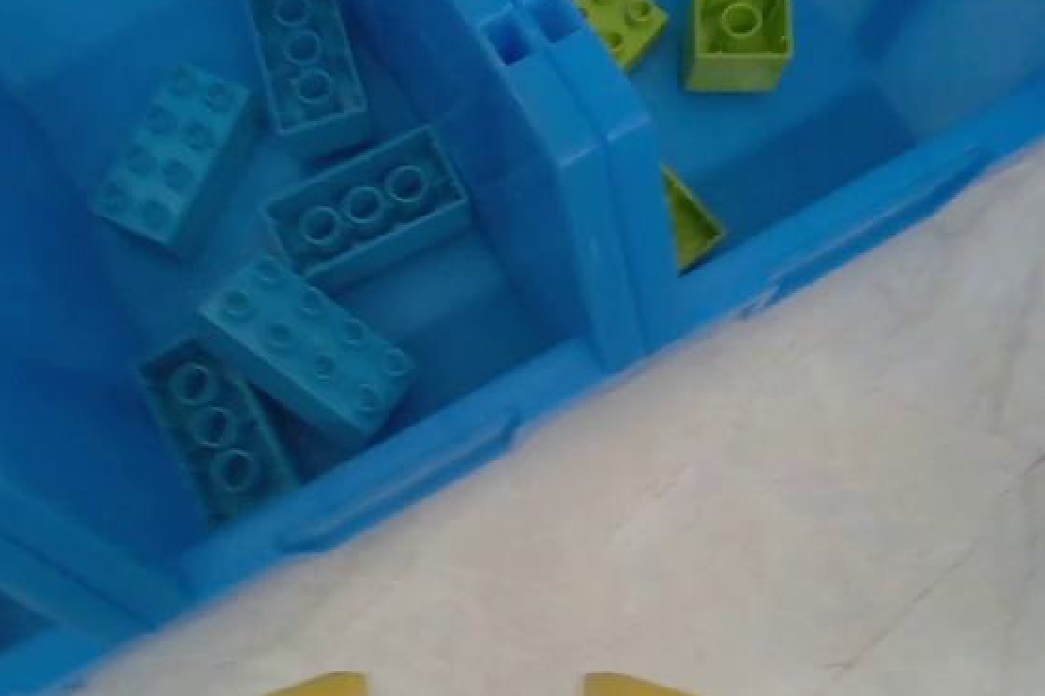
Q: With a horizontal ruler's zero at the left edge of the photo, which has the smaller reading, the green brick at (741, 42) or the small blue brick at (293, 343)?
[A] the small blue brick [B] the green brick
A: [A] the small blue brick
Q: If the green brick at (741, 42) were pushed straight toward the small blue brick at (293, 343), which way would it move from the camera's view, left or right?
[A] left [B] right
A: [A] left
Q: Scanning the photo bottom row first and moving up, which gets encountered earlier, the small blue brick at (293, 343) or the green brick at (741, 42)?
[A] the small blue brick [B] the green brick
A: [A] the small blue brick
